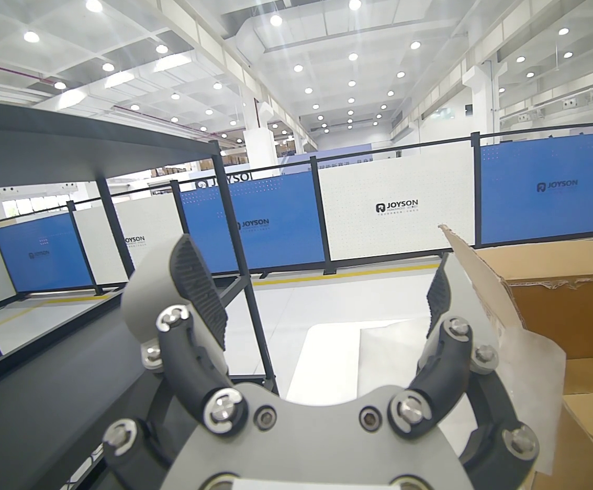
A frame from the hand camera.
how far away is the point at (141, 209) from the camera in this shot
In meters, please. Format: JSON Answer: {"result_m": 2.78}
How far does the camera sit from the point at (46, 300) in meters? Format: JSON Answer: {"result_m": 3.33}
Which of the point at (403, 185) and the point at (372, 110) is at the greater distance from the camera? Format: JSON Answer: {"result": "point at (372, 110)"}
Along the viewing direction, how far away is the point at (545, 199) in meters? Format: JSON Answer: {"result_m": 2.05}
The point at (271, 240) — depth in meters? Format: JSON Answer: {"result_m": 2.64}
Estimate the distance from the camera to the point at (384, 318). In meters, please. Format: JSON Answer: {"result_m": 1.65}
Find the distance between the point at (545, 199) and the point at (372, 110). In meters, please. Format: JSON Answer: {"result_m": 4.57}
